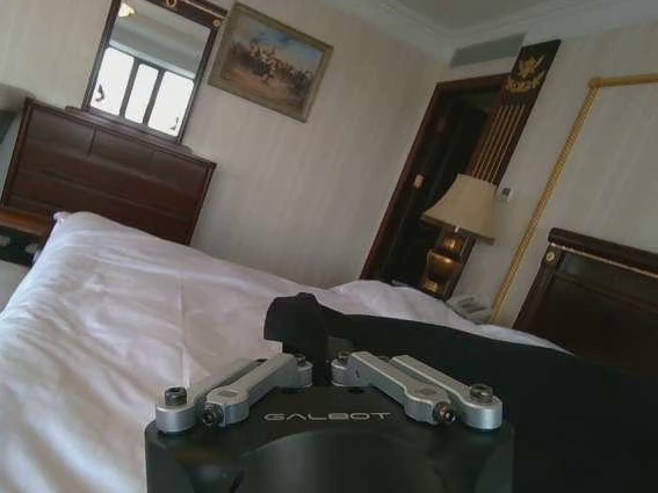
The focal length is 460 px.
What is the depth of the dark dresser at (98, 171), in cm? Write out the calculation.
Real span: about 112.4 cm
Edge pixels: (14, 151), (203, 197)
Span in the image = sqrt((203 - 14)^2 + (197 - 151)^2) = 195 px
Distance from the camera = focal length * real span / span in the image = 460 * 112.4 / 195 = 265.1 cm
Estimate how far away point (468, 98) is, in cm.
353.1
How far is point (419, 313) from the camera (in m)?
1.684
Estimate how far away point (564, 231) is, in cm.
220.2
